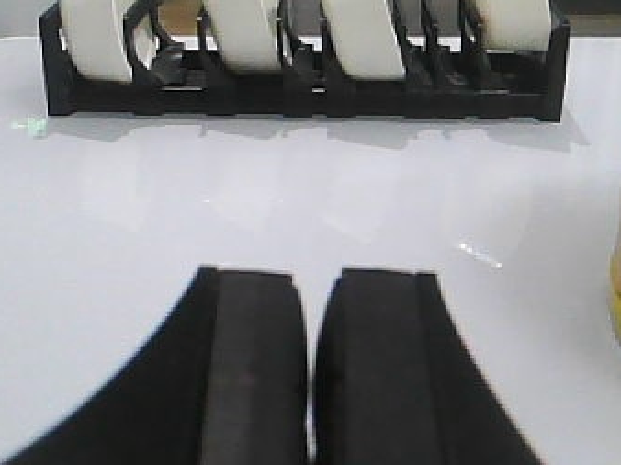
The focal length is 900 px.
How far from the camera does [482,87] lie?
0.694 metres

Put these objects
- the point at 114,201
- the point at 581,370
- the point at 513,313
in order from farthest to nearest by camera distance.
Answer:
the point at 114,201 → the point at 513,313 → the point at 581,370

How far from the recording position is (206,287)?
0.368 feet

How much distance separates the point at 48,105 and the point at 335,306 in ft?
2.075

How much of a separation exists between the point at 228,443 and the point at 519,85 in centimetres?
64.8

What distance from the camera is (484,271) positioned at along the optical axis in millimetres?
499

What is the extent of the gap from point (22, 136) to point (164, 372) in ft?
1.997

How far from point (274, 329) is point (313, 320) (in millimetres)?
350

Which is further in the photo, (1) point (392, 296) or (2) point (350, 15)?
(2) point (350, 15)

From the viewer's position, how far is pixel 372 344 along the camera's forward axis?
99mm

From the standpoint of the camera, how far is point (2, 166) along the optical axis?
0.618 metres

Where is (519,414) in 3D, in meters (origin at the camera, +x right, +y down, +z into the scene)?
(0.089, 0.076, 0.395)

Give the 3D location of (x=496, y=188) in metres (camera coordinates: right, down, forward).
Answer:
(0.122, -0.029, 0.589)

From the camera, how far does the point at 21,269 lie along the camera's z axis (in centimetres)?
49.9

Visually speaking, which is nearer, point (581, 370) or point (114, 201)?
point (581, 370)

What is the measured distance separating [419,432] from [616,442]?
1.058 ft

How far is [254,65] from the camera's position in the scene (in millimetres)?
696

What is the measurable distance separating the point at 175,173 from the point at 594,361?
30.2 centimetres

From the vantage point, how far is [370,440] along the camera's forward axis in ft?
0.280

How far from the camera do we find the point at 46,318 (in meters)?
0.457

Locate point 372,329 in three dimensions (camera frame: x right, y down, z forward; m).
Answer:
(0.007, 0.011, 0.102)

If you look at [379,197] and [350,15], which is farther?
[350,15]

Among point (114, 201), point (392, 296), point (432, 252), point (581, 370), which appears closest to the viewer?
point (392, 296)
